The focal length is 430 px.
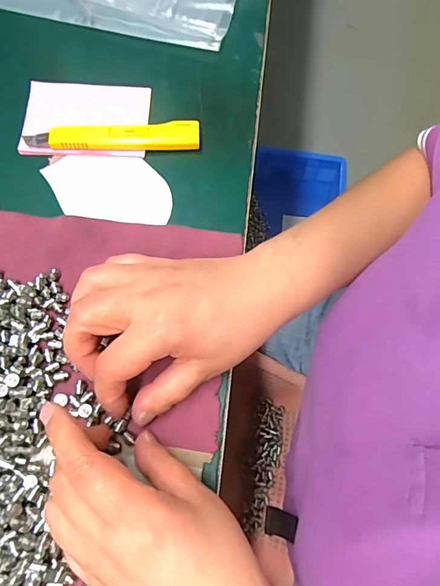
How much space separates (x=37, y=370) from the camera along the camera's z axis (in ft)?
0.900

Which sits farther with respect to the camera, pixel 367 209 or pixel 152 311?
pixel 367 209

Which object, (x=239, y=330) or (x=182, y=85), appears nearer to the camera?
(x=239, y=330)

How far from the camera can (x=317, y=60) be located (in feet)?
5.505

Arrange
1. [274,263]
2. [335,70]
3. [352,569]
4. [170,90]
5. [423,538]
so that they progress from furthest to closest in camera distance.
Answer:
[335,70] > [170,90] > [274,263] > [352,569] > [423,538]

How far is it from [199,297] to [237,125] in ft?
0.580

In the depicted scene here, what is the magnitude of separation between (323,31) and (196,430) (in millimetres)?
1715

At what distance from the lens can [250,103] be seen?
0.355 meters

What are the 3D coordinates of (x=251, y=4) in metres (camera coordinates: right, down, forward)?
(0.030, -0.269, 0.399)

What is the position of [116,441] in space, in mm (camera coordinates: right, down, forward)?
(-64, 92, 264)

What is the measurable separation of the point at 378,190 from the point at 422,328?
13.3 centimetres

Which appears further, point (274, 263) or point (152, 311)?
point (274, 263)

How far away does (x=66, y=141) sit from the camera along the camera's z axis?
0.325m

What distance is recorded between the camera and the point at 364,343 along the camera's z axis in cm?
24.1

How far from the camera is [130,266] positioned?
255 millimetres

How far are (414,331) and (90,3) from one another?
38.7cm

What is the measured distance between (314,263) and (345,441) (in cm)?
10.4

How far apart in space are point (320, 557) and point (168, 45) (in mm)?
393

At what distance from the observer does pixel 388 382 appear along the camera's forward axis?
220 millimetres

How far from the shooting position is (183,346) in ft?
0.760

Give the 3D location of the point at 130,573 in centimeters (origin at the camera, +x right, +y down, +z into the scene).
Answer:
(-4.0, 12.5, 19.1)

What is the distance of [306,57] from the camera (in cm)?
167.5

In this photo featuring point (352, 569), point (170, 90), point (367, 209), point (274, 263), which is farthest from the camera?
point (170, 90)
